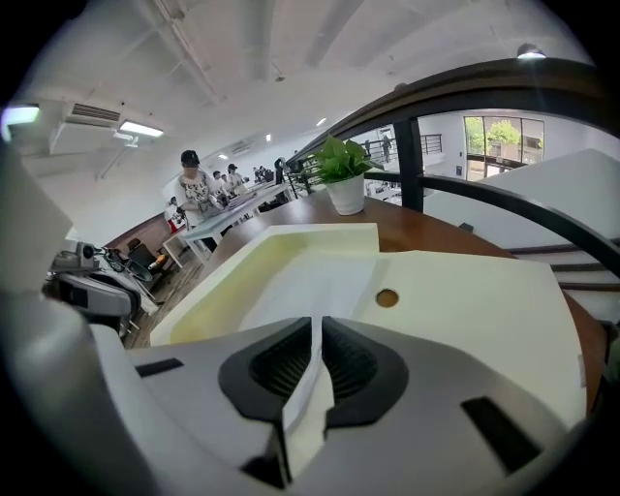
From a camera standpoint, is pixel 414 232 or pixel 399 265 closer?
pixel 399 265

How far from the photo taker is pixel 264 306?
0.688 ft

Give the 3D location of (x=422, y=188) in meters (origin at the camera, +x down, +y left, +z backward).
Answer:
(-0.167, -0.310, -0.348)

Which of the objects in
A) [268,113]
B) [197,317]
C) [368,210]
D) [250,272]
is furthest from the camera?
[268,113]

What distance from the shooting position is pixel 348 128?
451 mm

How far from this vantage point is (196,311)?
16.4 centimetres

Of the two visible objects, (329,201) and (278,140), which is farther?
(278,140)

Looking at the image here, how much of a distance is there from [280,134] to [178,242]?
13.981 feet

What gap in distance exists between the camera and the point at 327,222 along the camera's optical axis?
396 millimetres

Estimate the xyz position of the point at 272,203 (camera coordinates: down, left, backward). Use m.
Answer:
(-0.732, 0.707, -2.394)

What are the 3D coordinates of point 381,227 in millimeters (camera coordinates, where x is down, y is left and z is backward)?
(-42, -143, -298)

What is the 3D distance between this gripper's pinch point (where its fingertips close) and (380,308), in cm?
9.4

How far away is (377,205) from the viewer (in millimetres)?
391

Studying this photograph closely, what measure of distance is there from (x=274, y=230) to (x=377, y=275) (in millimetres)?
212

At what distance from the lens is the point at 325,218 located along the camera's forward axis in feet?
1.40

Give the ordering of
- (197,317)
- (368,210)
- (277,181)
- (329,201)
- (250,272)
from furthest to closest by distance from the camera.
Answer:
(277,181) > (329,201) > (368,210) > (250,272) > (197,317)

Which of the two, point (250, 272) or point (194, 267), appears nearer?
point (250, 272)

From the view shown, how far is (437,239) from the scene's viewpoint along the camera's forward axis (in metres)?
0.21

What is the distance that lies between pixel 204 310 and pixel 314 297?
16.0 cm

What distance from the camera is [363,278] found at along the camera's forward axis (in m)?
0.20

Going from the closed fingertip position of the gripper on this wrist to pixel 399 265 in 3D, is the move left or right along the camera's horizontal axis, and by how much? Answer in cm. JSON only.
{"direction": "right", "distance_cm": 12.6}

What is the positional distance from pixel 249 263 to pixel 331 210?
0.32 metres

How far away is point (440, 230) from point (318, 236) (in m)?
0.23

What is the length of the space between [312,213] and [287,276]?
0.30 meters

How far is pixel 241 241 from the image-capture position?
49.2 cm

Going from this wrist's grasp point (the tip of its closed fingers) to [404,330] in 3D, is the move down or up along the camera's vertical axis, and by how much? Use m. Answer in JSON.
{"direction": "down", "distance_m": 0.030}

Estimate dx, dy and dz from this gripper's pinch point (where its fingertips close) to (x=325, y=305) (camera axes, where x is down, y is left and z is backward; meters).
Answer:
(0.022, -0.022, -0.073)
